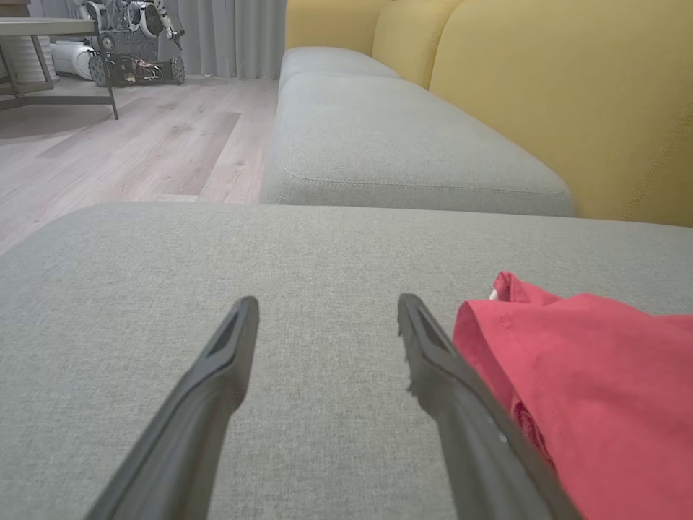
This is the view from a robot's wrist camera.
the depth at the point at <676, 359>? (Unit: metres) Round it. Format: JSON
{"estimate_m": 0.18}
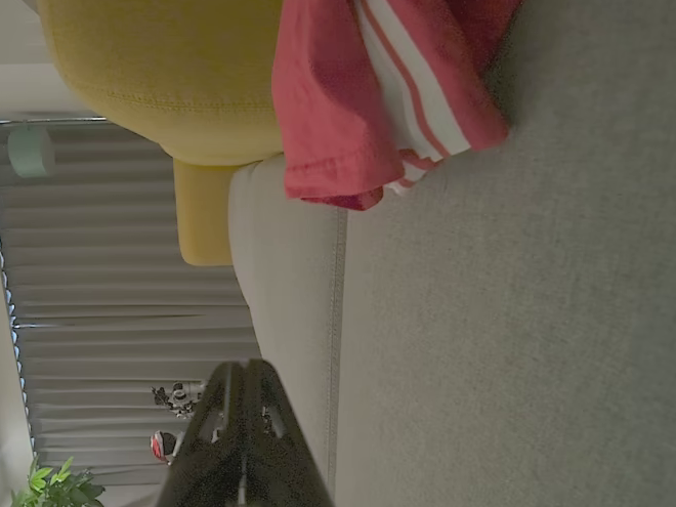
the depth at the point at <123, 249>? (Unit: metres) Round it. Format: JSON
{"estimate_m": 3.75}
